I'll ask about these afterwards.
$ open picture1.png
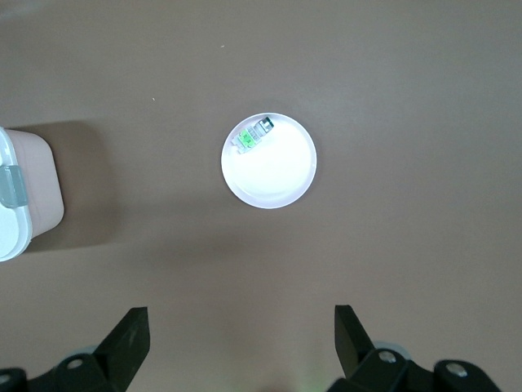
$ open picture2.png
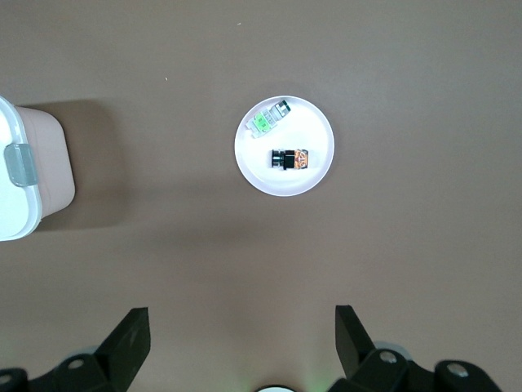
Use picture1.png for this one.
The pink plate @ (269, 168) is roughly nineteen centimetres across.
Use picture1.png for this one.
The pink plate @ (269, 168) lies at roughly sixty-three centimetres from the camera.
